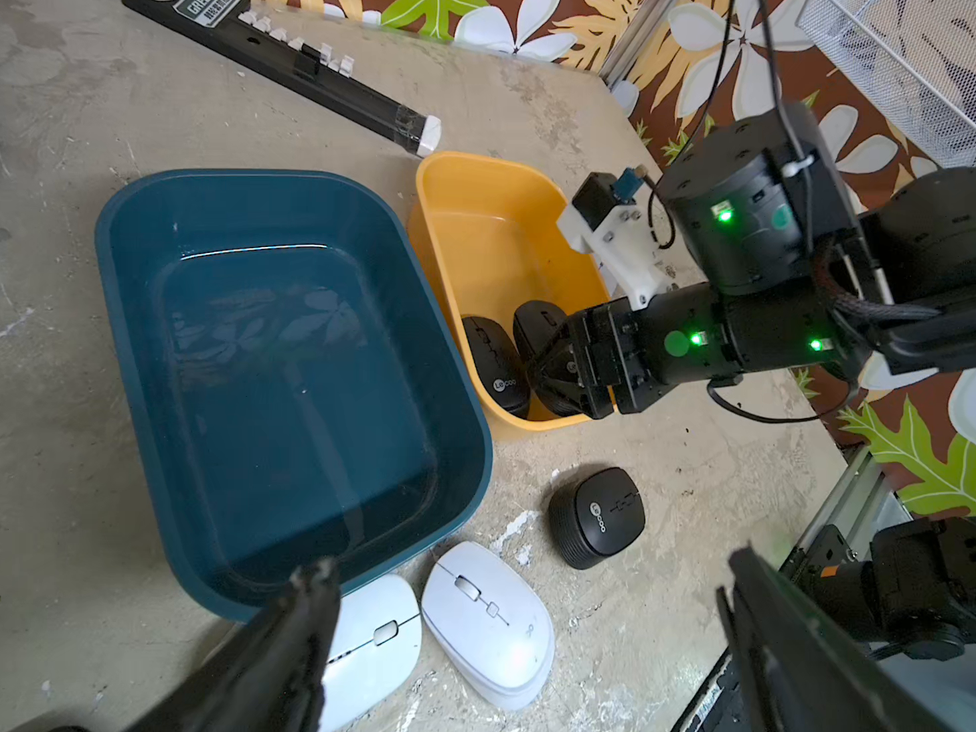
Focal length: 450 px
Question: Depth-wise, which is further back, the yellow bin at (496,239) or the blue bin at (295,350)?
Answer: The yellow bin, it's more distant.

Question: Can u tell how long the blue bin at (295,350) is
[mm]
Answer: Approximately 246 mm.

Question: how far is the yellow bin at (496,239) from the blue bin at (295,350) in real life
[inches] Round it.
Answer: It's about 9 in.

